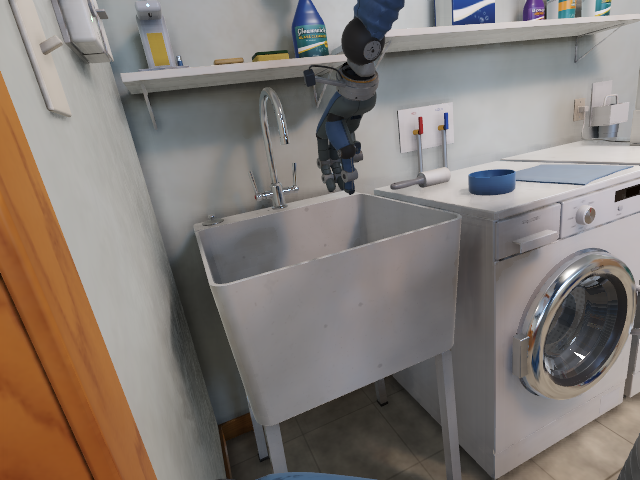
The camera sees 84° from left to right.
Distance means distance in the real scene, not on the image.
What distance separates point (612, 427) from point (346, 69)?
1.420 metres

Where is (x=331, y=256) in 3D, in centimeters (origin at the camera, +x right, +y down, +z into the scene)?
(2.2, 3.1, 67.4)

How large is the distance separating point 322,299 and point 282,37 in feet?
2.903

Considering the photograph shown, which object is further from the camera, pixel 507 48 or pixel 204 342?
pixel 507 48

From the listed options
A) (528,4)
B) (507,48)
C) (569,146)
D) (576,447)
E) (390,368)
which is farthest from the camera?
(569,146)

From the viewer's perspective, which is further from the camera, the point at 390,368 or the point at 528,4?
the point at 528,4

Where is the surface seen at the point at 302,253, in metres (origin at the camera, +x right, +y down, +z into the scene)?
(-0.058, 0.045, 1.170)

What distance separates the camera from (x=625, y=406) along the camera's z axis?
125.5 cm

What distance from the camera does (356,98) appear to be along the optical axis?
719mm

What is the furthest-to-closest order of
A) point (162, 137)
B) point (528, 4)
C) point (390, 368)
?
point (528, 4), point (162, 137), point (390, 368)

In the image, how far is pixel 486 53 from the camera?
1.430 m

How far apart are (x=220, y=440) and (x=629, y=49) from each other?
2545 mm

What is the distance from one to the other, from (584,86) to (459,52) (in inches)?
30.25

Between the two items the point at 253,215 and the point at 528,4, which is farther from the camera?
the point at 528,4

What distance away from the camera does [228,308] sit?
2.060ft

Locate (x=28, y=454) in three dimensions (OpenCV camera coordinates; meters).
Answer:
(-0.171, 0.126, 0.208)

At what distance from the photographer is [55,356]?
20.1cm

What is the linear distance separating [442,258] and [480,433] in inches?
25.50

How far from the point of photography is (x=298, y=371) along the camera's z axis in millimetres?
720

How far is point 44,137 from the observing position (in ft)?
1.001

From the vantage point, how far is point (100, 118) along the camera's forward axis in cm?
60.1

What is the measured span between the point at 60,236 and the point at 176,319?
0.746m

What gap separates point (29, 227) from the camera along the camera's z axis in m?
0.199
